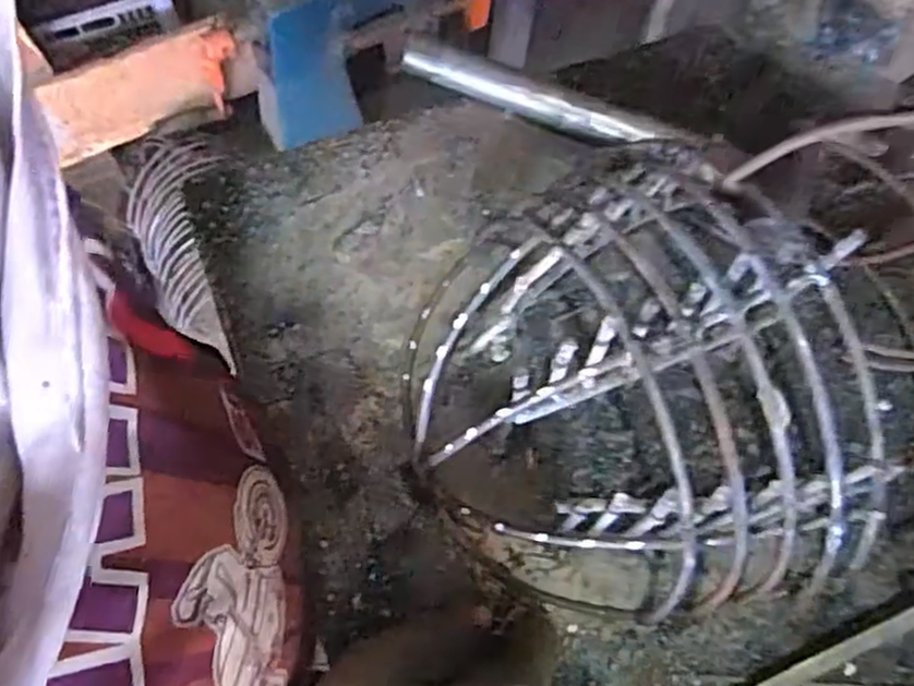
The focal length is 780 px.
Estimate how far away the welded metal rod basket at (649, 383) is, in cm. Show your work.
Edges: (406, 395), (890, 395)
True size ≈ 22.9 cm
Size in the image = 890 − 406 = 484 px
Distance = focal length × true size ÷ size in the image = 780 × 22.9 ÷ 484 = 36.9 cm
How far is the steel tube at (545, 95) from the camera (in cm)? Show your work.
Edges: (409, 42), (686, 141)
True size ≈ 17.0 cm
Size in the image = √((686 − 409)² + (141 − 42)²) = 294 px
Distance = focal length × true size ÷ size in the image = 780 × 17.0 ÷ 294 = 45.1 cm
